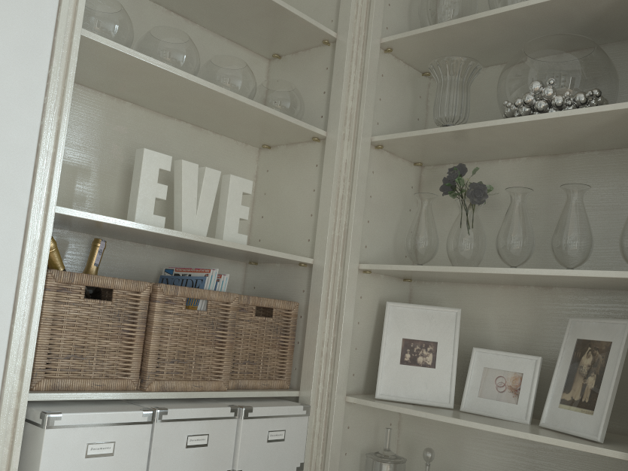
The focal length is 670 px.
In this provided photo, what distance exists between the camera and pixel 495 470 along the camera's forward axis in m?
2.03

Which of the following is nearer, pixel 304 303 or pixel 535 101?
pixel 535 101

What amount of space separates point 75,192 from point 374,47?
1030 mm

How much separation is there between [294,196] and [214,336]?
23.9 inches

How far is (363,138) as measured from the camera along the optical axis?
6.90 ft

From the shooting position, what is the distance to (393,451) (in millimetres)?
2254

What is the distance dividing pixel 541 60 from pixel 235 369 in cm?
119

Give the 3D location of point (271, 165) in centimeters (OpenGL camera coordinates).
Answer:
(-15, 24, -231)

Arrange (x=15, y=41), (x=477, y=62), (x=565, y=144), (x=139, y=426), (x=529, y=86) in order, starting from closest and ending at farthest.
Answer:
(x=15, y=41), (x=139, y=426), (x=529, y=86), (x=565, y=144), (x=477, y=62)

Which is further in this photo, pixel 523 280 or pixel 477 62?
pixel 477 62

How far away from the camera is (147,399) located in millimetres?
1700

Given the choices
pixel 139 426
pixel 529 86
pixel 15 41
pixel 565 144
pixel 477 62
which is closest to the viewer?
pixel 15 41

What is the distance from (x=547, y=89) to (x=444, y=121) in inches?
15.0

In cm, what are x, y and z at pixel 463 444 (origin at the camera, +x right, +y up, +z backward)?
(47, -66, -211)

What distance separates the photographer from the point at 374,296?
2181 millimetres

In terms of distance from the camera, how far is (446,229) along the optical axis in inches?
89.8

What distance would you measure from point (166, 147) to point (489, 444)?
4.45 feet

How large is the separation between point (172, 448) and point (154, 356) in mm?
226

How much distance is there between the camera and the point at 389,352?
206 centimetres

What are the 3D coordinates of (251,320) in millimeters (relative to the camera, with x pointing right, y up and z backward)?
(-184, -249, -1955)

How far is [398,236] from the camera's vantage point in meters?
2.28

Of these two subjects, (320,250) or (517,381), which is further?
(320,250)

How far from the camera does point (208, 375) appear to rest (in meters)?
1.79
